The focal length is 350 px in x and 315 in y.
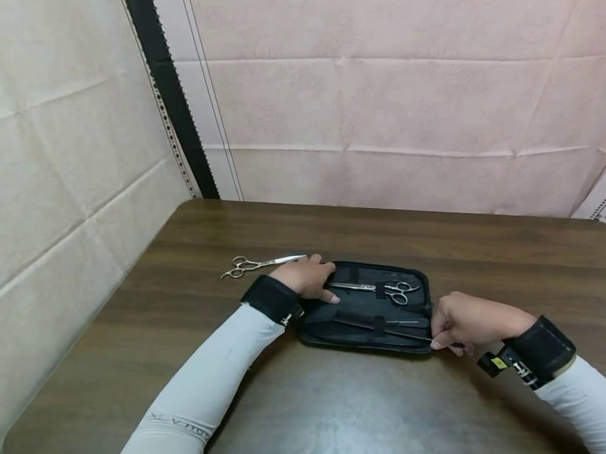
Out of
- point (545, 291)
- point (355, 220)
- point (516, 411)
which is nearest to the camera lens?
point (516, 411)

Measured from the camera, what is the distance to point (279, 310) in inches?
18.60

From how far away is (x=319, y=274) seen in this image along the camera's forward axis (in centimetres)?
55.0

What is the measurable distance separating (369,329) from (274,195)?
1.422 ft

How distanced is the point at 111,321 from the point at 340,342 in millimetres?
379

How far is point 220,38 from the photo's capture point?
593 mm

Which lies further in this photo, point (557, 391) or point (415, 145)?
point (415, 145)

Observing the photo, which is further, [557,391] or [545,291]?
[545,291]

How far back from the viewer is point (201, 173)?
2.675 ft

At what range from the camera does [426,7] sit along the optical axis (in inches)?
20.19

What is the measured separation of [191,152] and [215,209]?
16.3 centimetres

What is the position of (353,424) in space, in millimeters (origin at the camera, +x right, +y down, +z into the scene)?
(65, 283, 449)

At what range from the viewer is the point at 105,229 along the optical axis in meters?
0.641

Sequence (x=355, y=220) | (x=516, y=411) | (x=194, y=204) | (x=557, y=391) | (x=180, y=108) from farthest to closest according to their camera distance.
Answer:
(x=194, y=204) > (x=355, y=220) > (x=180, y=108) > (x=516, y=411) > (x=557, y=391)

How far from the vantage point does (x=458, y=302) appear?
18.30 inches

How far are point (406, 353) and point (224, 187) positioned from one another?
56.8cm

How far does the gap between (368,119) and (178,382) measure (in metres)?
0.567

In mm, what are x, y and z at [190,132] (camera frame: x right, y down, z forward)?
(-234, -218, 732)

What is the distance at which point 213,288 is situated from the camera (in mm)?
652

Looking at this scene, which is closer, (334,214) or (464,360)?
(464,360)

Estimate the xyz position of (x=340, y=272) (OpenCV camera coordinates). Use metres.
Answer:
(0.072, 0.096, 0.656)

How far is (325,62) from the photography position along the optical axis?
60.5cm

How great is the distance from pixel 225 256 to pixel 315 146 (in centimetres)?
31.1
